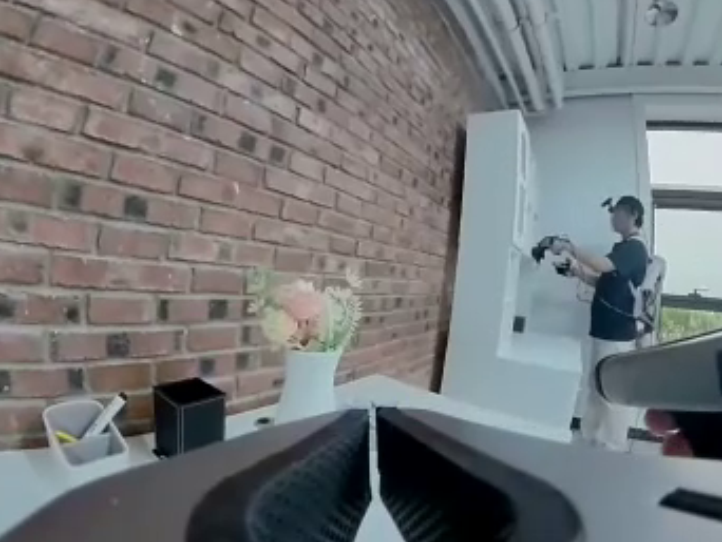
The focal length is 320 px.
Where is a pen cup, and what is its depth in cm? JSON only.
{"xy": [85, 410], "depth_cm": 36.9}
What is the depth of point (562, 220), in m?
2.210
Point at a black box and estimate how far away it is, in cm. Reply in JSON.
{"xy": [193, 408], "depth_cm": 41.4}
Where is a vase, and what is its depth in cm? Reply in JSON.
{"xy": [309, 374], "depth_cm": 38.1}
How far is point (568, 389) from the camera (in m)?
1.127
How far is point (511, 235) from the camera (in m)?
1.317
